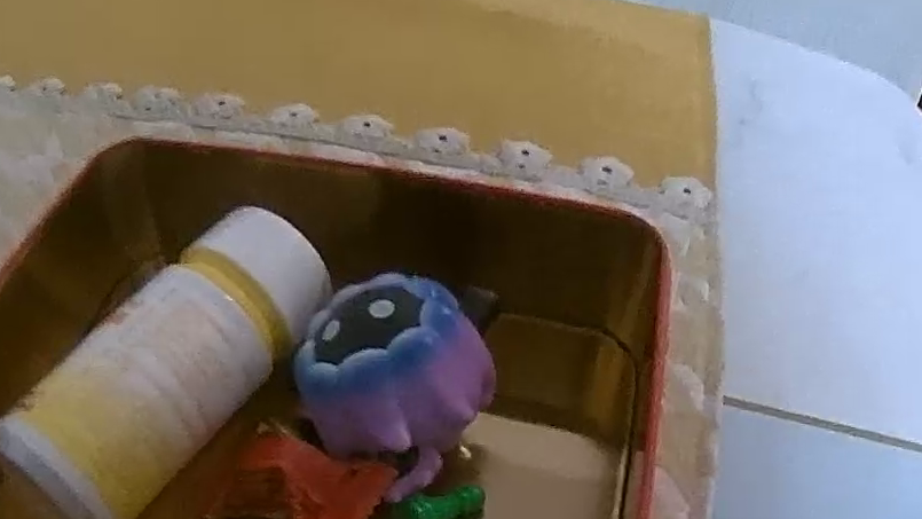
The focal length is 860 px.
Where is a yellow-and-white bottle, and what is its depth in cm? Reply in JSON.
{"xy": [158, 375], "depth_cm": 21.6}
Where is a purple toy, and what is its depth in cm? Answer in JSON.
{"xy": [393, 375], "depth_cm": 21.1}
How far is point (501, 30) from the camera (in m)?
0.411
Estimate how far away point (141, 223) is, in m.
0.279
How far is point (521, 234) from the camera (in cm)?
24.9
